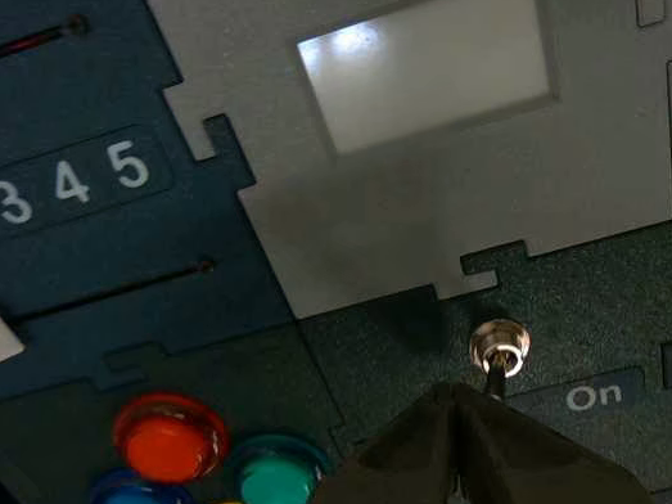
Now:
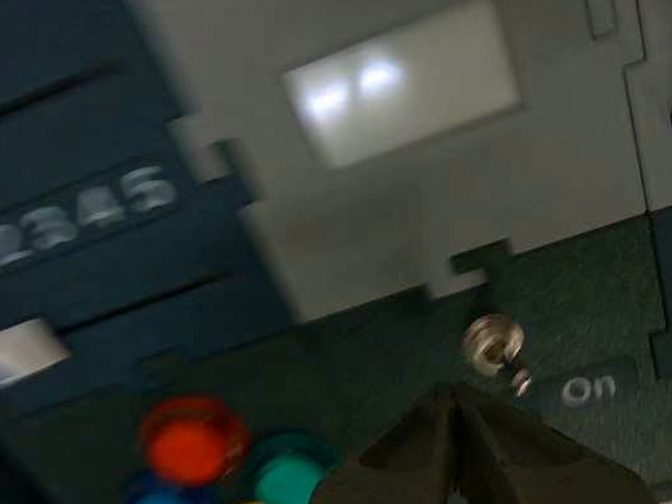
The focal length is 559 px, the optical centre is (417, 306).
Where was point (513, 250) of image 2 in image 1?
[528, 252]
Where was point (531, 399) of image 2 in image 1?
[533, 405]
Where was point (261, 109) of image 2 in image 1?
[262, 83]
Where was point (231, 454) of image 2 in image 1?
[211, 453]
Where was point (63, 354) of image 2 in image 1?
[22, 344]
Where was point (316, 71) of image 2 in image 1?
[327, 43]
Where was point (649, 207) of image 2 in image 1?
out of view
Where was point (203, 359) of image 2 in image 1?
[184, 353]
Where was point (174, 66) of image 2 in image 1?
[162, 26]
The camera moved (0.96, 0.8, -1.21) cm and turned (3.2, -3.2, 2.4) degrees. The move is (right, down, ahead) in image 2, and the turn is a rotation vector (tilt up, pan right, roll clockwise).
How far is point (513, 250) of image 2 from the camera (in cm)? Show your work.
In image 1: (528, 252)
Lens distortion: small
Corrected for the turn = (528, 252) rotated by (-3.2, 3.2, -2.4) degrees = (559, 278)
Disparity in x = 559 - 513 = 46 px
Pixels from centre = 559 - 417 = 142 px
Depth = (focal length × move right - pixels from centre × move ahead) / disparity = (559 × 0.96 - 142 × (-1.21)) / 46 = (536.64 - (-171.82)) / 46 = 708.46 / 46 = 15.4 cm
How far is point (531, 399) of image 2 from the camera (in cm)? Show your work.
In image 1: (533, 405)
Lens distortion: small
Corrected for the turn = (533, 405) rotated by (-3.2, 3.2, -2.4) degrees = (572, 433)
Disparity in x = 572 - 531 = 41 px
Pixels from centre = 572 - 417 = 155 px
Depth = (focal length × move right - pixels from centre × move ahead) / disparity = (559 × 0.96 - 155 × (-1.21)) / 41 = (536.64 - (-187.55)) / 41 = 724.19 / 41 = 17.7 cm
